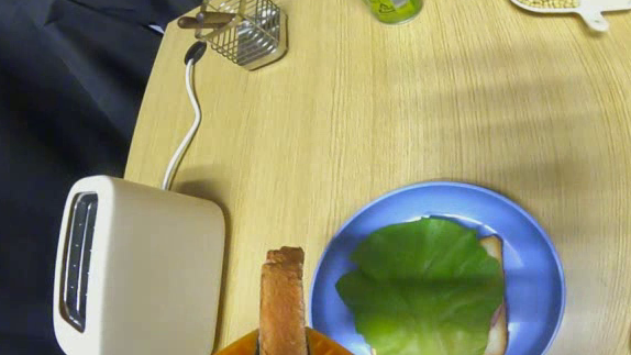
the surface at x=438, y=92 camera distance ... 0.327 meters
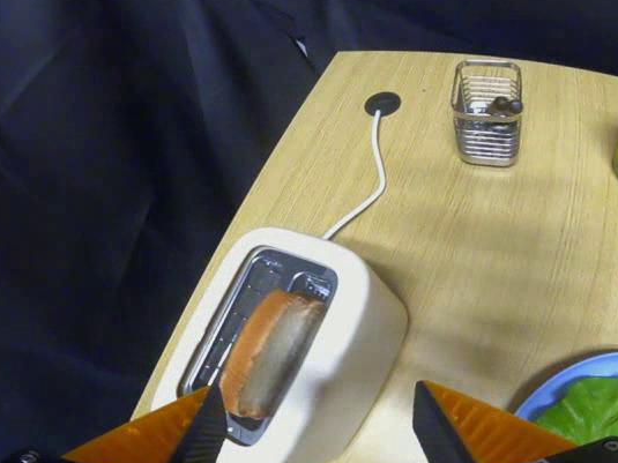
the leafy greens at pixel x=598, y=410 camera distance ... 0.229 meters
